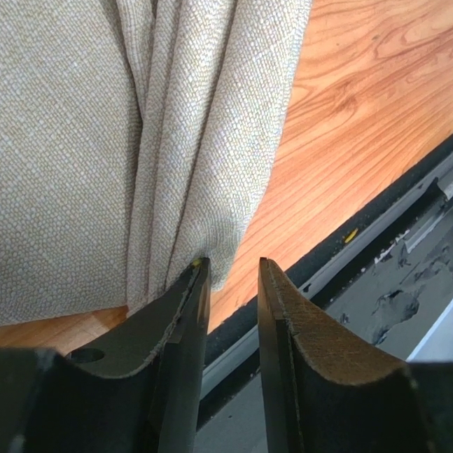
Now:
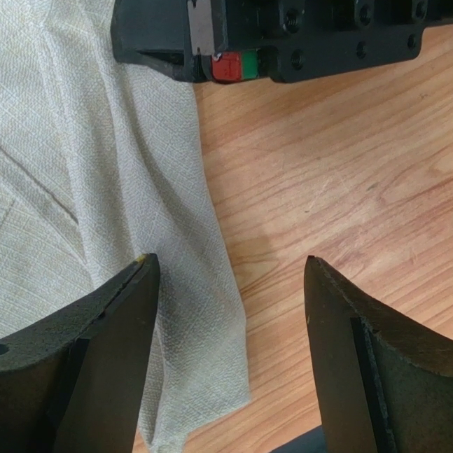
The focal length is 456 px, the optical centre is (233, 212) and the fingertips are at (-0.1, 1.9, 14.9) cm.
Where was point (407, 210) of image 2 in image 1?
[384, 68]
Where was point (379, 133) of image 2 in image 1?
out of view
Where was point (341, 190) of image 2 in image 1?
[360, 32]
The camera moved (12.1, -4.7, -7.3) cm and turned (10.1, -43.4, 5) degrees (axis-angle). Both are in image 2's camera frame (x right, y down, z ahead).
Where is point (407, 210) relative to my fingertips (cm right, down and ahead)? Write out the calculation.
Same point in image 1: (384, 68)
Lens distortion: small
Corrected for the turn = (384, 68) rotated by (-10.1, 43.4, -5) degrees = (1001, 21)
Parallax in x = 1001 - 407 = 594 px
Pixels from centre = 1001 - 233 = 768 px
Depth = (focal length × move right - pixels from centre × move ahead) / parallax = (456 × 12.1 - 768 × (-7.3)) / 594 = (5517.6 - (-5606.4)) / 594 = 11124 / 594 = 18.7 cm
Right of the camera = (x - centre x) × depth / focal length = (407 - 233) × 18.7 / 456 = 7.1 cm
Down from the camera = (y - centre y) × depth / focal length = (210 - 212) × 18.7 / 456 = -0.1 cm
From the fingertips = (right, down, depth) - fingertips = (7.1, -0.1, 18.7) - (-0.1, 1.9, 14.9) = (7.2, -2.0, 3.8) cm
Between the fingers? no
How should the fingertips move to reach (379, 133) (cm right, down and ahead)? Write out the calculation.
Same point in image 1: out of view, so can't triangulate
Depth ≈ 18.3 cm
Right of the camera = (x - centre x) × depth / focal length = (379 - 233) × 18.3 / 456 = 5.9 cm
Down from the camera = (y - centre y) × depth / focal length = (133 - 212) × 18.3 / 456 = -3.2 cm
From the fingertips = (right, down, depth) - fingertips = (5.9, -3.2, 18.3) - (-0.1, 1.9, 14.9) = (6.0, -5.1, 3.4) cm
Between the fingers? no
